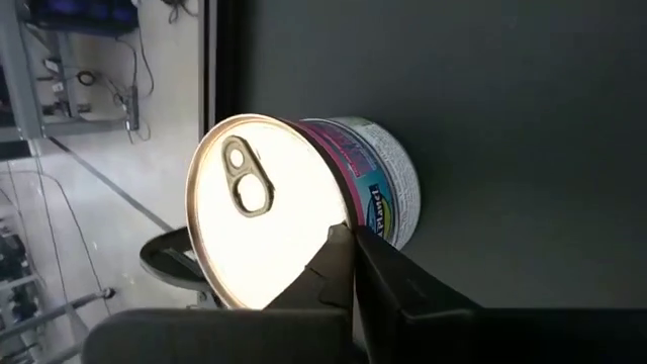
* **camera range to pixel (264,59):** 21.4 cm
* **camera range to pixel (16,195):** 405.8 cm
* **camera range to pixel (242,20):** 21.8 cm
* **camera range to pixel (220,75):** 22.9 cm
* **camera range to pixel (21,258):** 390.9 cm
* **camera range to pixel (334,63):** 18.4 cm
